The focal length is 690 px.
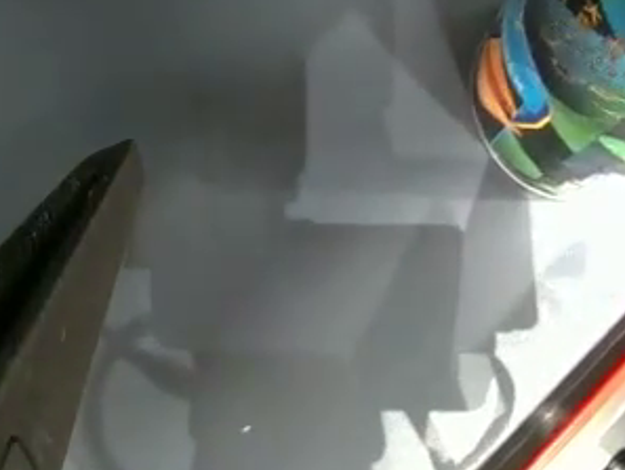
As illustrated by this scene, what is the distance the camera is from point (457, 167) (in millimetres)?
174

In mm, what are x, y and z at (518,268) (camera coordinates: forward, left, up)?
(175, -53, -9)

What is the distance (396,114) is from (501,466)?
0.302 ft

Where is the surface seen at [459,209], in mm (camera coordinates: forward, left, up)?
(174, -37, 6)

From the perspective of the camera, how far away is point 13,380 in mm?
81

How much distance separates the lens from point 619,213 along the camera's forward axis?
0.174 meters

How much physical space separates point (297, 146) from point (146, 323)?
5.7cm

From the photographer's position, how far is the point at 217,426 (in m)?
0.169

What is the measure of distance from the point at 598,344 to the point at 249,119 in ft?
0.346

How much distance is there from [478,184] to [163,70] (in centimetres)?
8.5

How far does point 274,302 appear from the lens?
0.171 meters

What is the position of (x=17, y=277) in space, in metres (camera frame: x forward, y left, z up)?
(0.094, 0.039, -0.006)

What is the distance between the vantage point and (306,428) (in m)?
0.170

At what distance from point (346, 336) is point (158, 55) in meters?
0.084

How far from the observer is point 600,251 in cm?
17.4

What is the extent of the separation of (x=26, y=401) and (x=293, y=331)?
9.1 cm

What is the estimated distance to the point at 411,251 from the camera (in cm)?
17.4

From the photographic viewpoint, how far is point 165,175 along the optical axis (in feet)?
0.569
